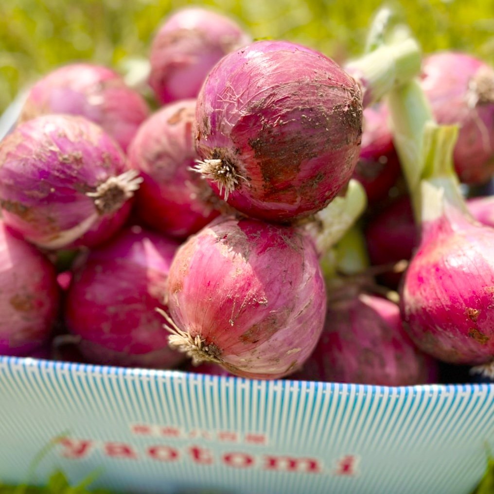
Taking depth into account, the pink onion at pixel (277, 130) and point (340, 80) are four centimetres apart.
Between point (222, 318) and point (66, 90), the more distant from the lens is point (66, 90).
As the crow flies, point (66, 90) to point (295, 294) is twenty-two centimetres.
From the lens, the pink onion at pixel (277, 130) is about thirty-five centimetres away.
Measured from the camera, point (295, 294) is thirty-seven centimetres away.
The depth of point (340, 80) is thirty-seven centimetres.
